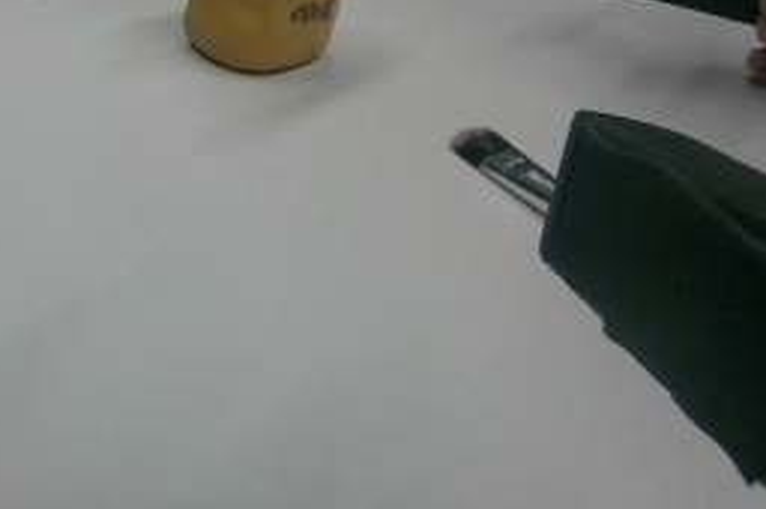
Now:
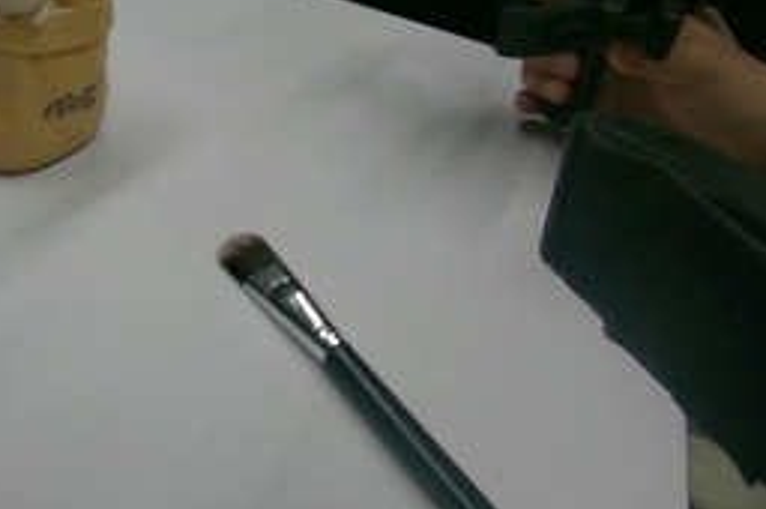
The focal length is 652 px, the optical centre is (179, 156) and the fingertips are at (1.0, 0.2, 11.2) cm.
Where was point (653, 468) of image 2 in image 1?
out of view
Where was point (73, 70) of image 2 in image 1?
out of view
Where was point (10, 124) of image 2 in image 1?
[262, 24]
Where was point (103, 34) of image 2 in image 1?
out of view
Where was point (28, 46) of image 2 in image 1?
out of view
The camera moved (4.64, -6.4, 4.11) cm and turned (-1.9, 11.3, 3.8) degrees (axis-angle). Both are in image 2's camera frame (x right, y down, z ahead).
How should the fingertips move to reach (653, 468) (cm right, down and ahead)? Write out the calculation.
In image 1: out of view, so can't triangulate
Estimated depth ≈ 21.7 cm
Right of the camera ≈ 16.0 cm
Down from the camera ≈ 10.5 cm
Offset = (right, down, depth) − fingertips = (16.0, 10.5, 21.7) − (1.0, 0.2, 11.2) = (15.0, 10.3, 10.5) cm
If I closed now, would that point be between the fingertips? no
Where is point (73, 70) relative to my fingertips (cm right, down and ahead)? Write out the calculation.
In image 1: out of view, so can't triangulate
Estimated depth ≈ 29.3 cm
Right of the camera = (x − centre x) × depth / focal length = (73 − 179) × 29.3 / 652 = -4.8 cm
Down from the camera = (y − centre y) × depth / focal length = (70 − 156) × 29.3 / 652 = -3.9 cm
Offset = (right, down, depth) − fingertips = (-4.8, -3.9, 29.3) − (1.0, 0.2, 11.2) = (-5.8, -4.1, 18.1) cm
If I closed now, would that point be between the fingertips? no
